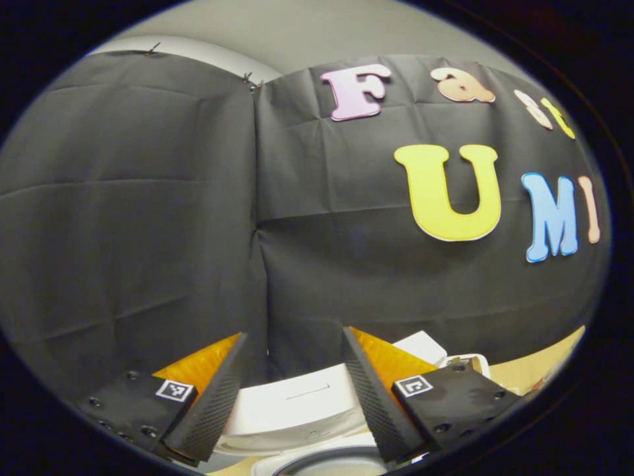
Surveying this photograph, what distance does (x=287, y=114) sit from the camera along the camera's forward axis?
2.494ft

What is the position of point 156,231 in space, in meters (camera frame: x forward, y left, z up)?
(0.465, 0.444, 0.022)

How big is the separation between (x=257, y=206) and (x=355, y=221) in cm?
39.6

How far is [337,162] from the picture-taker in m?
0.67

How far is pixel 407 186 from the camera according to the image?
57.3 cm

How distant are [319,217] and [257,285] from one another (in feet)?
1.22

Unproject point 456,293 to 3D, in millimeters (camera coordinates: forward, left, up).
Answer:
(526, -436, -189)

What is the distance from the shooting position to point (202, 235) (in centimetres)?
59.6

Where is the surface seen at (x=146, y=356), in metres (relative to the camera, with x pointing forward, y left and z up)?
(0.361, 0.476, -0.391)

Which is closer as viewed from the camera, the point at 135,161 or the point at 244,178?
the point at 135,161

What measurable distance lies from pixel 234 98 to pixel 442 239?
3.439 feet

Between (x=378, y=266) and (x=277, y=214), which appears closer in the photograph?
(x=378, y=266)

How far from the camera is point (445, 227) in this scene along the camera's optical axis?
20.60 inches

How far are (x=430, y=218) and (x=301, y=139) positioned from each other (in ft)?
1.84

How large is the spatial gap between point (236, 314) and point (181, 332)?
0.711ft

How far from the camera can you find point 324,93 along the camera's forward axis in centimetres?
67.2

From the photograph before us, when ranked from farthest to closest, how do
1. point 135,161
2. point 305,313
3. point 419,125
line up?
point 305,313 → point 419,125 → point 135,161

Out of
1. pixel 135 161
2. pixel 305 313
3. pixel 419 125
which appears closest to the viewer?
pixel 135 161

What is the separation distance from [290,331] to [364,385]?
0.78 meters

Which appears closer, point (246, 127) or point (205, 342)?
point (205, 342)

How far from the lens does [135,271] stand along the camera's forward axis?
0.40 metres

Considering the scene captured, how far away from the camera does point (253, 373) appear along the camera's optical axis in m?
0.67

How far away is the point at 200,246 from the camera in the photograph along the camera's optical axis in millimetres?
587
